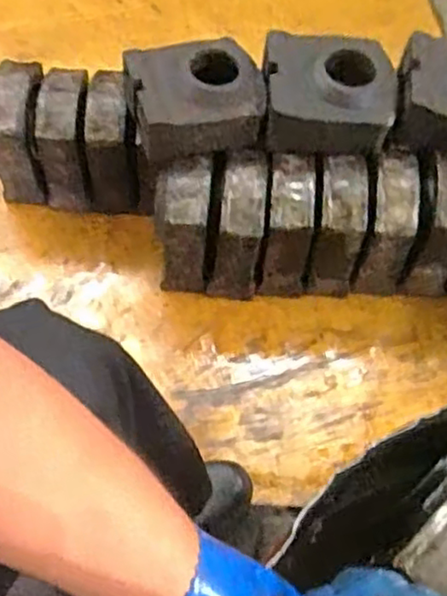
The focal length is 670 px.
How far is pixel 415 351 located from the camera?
105.5 centimetres

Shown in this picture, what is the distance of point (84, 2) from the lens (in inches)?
60.85

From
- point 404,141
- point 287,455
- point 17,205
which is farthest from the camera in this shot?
point 17,205

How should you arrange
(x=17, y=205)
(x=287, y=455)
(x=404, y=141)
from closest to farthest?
(x=287, y=455)
(x=404, y=141)
(x=17, y=205)

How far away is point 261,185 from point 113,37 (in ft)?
2.383

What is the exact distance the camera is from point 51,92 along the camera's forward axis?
1091 mm

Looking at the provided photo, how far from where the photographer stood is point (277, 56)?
3.357 ft

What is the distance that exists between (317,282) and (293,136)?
22.5cm

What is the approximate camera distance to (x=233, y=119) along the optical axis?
1001 mm

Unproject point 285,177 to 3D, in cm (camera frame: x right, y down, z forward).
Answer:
(8.9, -16.9, 100.1)

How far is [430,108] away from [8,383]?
856 mm

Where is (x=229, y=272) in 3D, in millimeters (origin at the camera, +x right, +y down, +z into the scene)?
(8, -36, 1039)

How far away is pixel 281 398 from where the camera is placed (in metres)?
0.998

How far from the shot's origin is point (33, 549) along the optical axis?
11.82 inches

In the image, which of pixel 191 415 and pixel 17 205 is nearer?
pixel 191 415

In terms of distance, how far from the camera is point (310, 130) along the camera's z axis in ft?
3.290

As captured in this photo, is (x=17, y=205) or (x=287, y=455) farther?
(x=17, y=205)

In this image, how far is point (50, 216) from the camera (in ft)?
3.914

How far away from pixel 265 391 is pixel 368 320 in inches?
8.59

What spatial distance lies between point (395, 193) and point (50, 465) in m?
0.798

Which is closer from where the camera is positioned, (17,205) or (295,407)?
(295,407)

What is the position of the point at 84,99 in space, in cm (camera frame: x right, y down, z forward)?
(-21.7, -30.4, 109.4)

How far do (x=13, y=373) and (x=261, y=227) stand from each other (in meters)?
0.688
